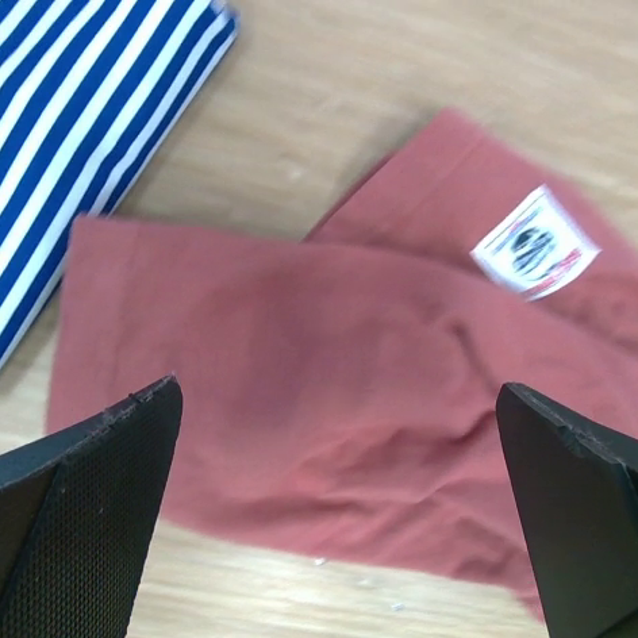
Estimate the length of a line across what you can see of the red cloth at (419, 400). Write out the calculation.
True size ≈ 20.7 cm
Opposite edges: (385, 564), (478, 128)
Apparent size = √((478 - 385)² + (564 - 128)²) = 446 px
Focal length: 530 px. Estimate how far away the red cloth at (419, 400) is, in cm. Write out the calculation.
Distance from the camera = focal length · true size / apparent size = 530 · 20.7 / 446 = 24.6 cm
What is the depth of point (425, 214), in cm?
24.2
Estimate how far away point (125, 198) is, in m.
0.220
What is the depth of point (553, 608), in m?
0.112
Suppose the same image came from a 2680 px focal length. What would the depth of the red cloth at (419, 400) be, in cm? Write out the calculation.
Distance from the camera = focal length · true size / apparent size = 2680 · 20.7 / 446 = 124.4 cm
